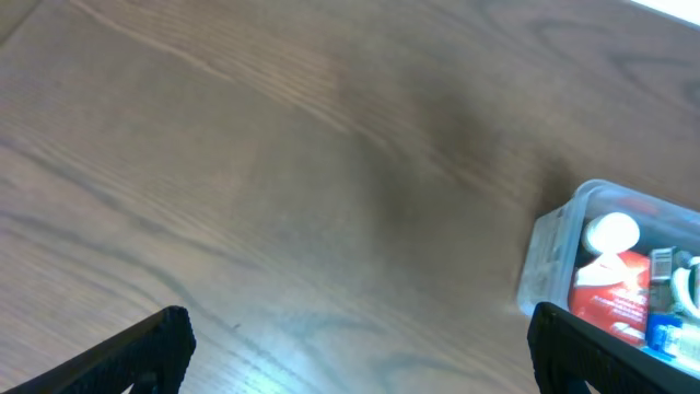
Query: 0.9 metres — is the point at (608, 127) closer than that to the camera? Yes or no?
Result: yes
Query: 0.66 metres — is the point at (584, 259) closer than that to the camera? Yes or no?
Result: yes
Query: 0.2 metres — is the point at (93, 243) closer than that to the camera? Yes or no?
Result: no
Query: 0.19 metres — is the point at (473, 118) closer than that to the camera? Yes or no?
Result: no
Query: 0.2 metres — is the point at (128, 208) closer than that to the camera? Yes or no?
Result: no
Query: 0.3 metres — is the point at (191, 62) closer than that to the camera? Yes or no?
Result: no
